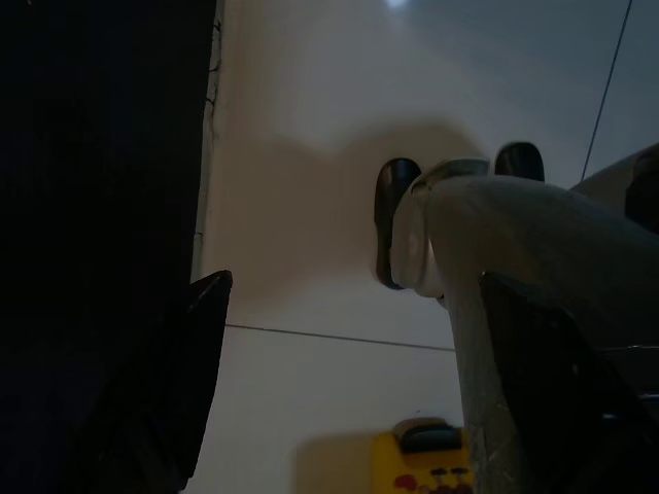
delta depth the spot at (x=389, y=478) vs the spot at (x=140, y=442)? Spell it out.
four hundred eighty-six millimetres
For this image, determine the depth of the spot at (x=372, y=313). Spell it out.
six hundred six millimetres
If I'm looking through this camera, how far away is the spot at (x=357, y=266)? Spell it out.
five hundred eighty-six millimetres
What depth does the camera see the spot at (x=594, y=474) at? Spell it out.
sixty-six millimetres
